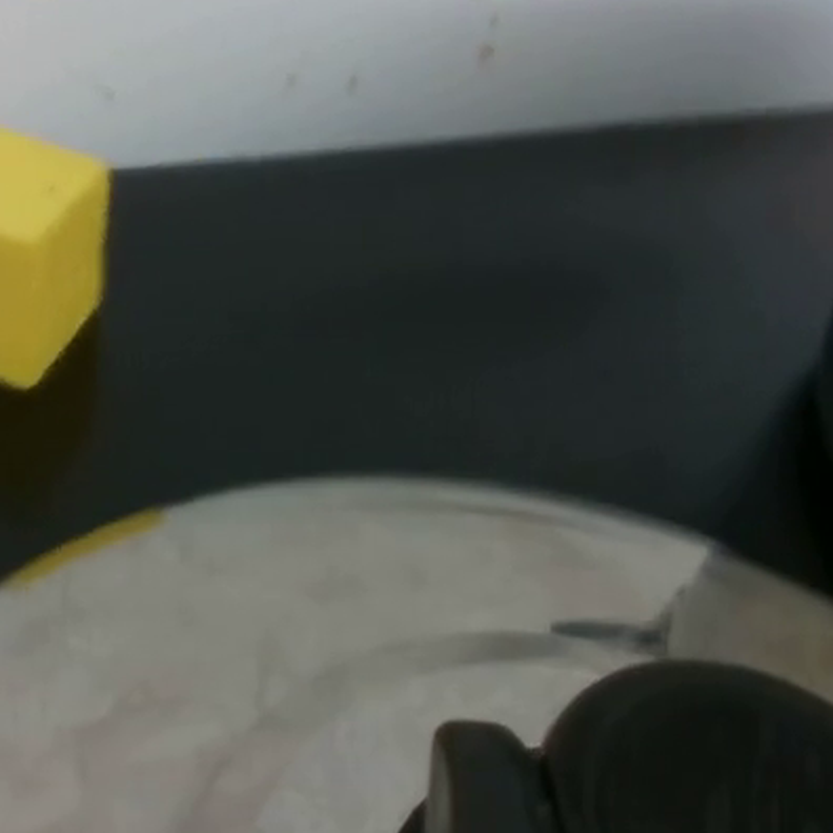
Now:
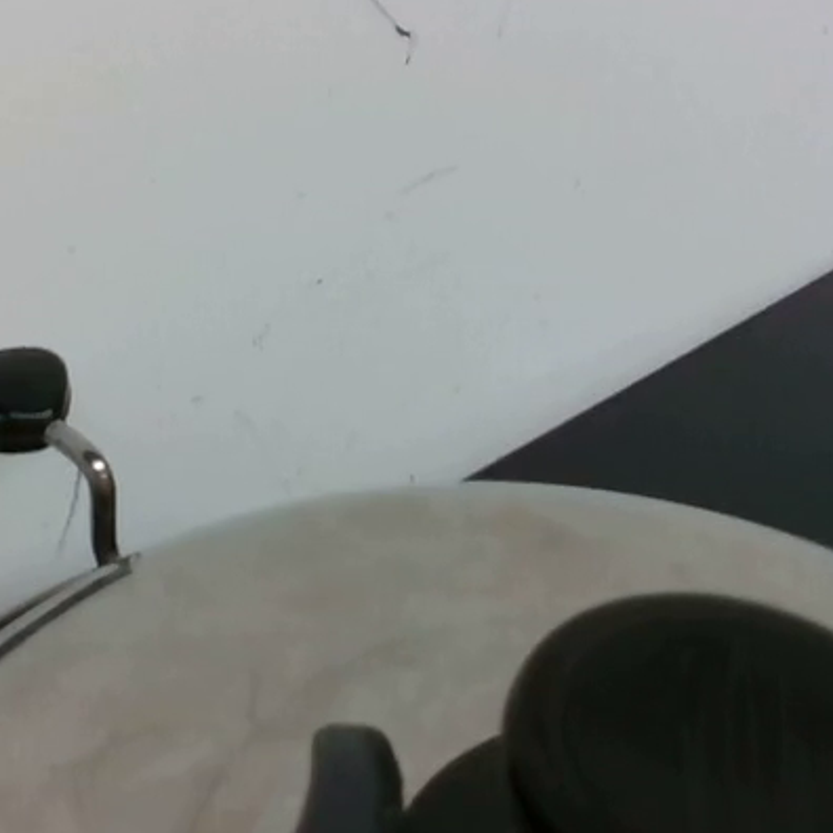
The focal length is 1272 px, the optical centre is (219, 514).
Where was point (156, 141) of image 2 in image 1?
out of view
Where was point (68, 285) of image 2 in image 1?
out of view
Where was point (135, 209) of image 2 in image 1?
out of view
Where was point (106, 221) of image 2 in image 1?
out of view
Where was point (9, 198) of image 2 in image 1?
out of view
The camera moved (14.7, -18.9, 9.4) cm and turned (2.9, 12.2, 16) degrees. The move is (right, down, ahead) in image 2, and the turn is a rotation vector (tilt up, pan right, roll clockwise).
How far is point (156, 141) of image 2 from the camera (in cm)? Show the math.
In image 1: out of view, so can't triangulate
Depth by eye ≈ 30.8 cm
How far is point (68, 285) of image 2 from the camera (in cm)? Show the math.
In image 1: out of view, so can't triangulate
Depth by eye ≈ 31.2 cm
